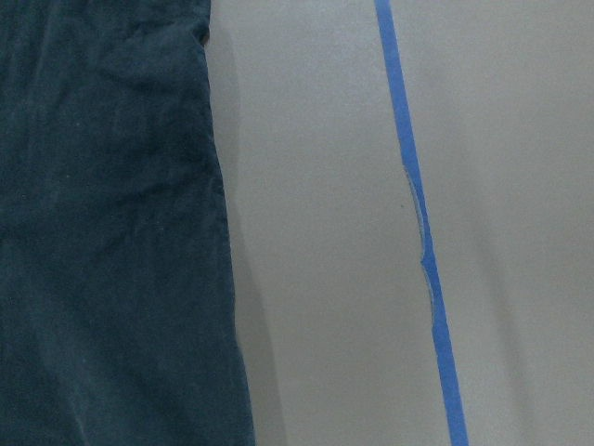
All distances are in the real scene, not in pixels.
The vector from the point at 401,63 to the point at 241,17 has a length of 115 millimeters.
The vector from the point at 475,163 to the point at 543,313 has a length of 99 millimeters.
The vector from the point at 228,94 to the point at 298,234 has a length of 107 millimeters.
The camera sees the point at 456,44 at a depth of 281 millimeters.
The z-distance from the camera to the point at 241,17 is 298 millimeters.
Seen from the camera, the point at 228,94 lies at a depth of 291 millimeters.
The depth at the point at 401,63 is 282 millimeters.
